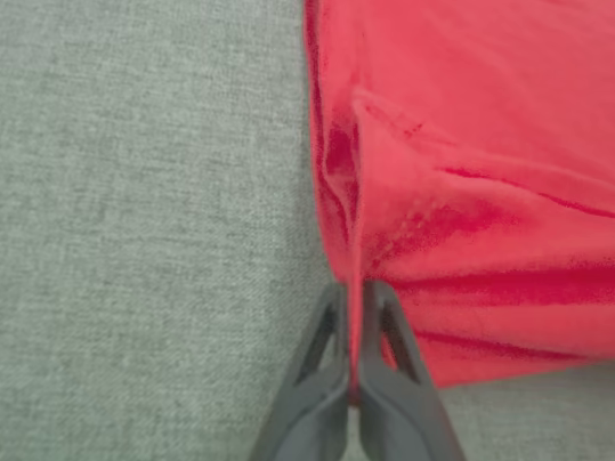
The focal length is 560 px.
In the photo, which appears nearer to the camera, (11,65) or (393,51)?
(11,65)

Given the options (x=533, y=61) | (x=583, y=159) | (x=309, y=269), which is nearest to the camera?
(x=309, y=269)

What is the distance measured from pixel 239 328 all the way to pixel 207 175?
4.3 centimetres

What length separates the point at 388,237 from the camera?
0.132m

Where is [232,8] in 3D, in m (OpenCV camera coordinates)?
(-0.024, -0.072, 0.189)

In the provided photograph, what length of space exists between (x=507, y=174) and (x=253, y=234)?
8.0 cm

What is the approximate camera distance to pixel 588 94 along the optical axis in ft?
0.678

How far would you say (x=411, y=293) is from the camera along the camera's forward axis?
0.442 feet

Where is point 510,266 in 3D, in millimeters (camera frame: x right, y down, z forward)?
(53, 9, 140)

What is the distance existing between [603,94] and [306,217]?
0.464ft

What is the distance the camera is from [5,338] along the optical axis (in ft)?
0.369

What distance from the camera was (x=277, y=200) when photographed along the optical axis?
0.144 m

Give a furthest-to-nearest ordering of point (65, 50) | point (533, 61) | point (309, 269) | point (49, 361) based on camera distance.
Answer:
point (533, 61), point (65, 50), point (309, 269), point (49, 361)

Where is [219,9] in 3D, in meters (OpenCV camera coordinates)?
(-0.028, -0.071, 0.188)

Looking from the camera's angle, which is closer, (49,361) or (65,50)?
(49,361)

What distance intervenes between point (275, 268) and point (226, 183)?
2.7cm

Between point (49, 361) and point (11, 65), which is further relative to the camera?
point (11, 65)

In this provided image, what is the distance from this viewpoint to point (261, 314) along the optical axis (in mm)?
126

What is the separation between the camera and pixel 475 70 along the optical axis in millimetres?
199

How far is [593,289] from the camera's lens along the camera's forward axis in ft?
0.483

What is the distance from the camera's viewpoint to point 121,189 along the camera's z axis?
0.449ft

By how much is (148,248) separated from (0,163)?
0.041m

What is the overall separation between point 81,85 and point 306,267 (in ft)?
0.259
